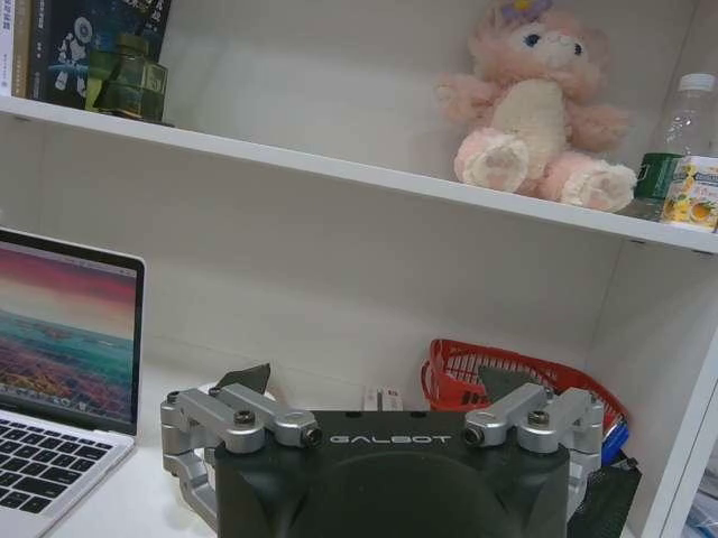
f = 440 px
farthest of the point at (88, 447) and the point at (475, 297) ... point at (475, 297)
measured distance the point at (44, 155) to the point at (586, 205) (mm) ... 843
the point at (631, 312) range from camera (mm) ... 600
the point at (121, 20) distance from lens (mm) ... 618
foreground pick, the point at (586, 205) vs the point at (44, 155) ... point at (586, 205)
